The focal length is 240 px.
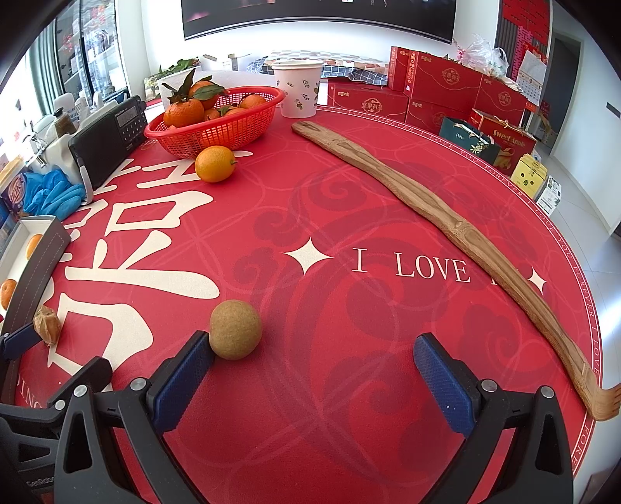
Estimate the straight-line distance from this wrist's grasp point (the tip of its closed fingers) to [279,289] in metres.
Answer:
0.03

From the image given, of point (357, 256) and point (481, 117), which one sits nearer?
point (357, 256)

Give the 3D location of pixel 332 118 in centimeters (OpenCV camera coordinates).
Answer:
(2.8, -20.7, 29.2)

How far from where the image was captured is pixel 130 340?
0.11m

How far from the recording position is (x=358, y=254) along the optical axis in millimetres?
148

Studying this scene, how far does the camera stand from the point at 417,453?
0.257 feet

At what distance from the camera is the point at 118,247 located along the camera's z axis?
0.498 feet

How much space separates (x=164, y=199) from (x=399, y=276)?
0.21m

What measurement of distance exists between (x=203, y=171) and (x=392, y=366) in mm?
196

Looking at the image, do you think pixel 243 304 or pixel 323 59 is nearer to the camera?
pixel 243 304

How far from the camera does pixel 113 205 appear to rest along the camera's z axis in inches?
7.41

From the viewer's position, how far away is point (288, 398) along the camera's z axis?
9.8cm

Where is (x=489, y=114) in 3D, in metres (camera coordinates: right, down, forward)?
(1.017, -0.870, 0.884)

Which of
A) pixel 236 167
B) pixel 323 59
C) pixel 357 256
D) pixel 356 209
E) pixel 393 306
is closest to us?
pixel 393 306

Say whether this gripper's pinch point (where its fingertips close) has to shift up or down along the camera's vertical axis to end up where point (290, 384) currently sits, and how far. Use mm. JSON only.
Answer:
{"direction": "down", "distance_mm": 19}

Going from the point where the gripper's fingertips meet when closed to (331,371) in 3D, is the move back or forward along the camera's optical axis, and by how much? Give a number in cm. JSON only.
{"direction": "back", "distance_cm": 2.3}

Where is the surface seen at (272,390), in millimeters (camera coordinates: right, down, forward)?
(-19, 59, 100)

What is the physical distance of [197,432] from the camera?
8.4 centimetres

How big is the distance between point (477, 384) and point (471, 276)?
97mm

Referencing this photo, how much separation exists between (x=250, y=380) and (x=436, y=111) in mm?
1405

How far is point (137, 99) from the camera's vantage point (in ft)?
0.78

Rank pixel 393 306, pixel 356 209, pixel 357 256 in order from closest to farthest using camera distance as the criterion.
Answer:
1. pixel 393 306
2. pixel 357 256
3. pixel 356 209

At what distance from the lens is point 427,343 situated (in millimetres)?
94

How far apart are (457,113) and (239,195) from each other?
1.37m

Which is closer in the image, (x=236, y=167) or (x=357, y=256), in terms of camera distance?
(x=357, y=256)

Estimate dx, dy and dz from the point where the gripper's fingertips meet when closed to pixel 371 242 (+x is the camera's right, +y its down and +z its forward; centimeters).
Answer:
(3.7, -5.1, 2.4)

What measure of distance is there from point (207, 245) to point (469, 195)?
0.23 meters
